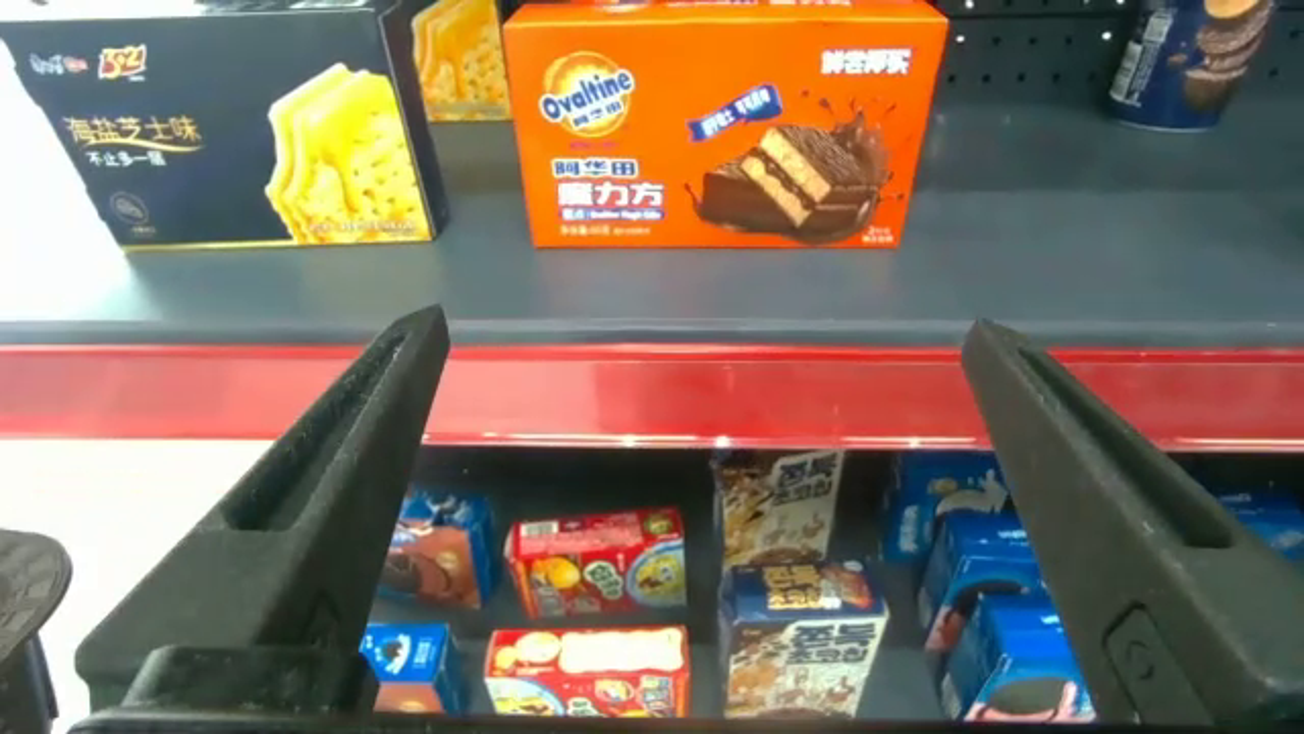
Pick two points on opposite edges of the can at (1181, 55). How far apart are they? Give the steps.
True span ≈ 7.1 cm
Endpoints: (1131, 37), (1242, 77)
Apparent span = √((1242 - 1131)² + (77 - 37)²) = 118 px
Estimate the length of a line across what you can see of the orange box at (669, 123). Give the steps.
True span ≈ 17.1 cm
Endpoints: (516, 123), (926, 123)
Apparent span = 926 - 516 = 410 px
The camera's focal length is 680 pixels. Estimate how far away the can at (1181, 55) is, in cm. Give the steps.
Depth = focal length · true span / apparent span = 680 · 7.1 / 118 = 40.9 cm
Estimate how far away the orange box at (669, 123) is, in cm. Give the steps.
Depth = focal length · true span / apparent span = 680 · 17.1 / 410 = 28.4 cm
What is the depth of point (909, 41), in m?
0.258
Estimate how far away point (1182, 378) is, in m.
0.257
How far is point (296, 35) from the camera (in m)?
0.273
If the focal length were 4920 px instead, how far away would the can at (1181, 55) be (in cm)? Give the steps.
Depth = focal length · true span / apparent span = 4920 · 7.1 / 118 = 296.0 cm
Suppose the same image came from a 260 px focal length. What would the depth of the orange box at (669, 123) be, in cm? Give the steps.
Depth = focal length · true span / apparent span = 260 · 17.1 / 410 = 10.8 cm
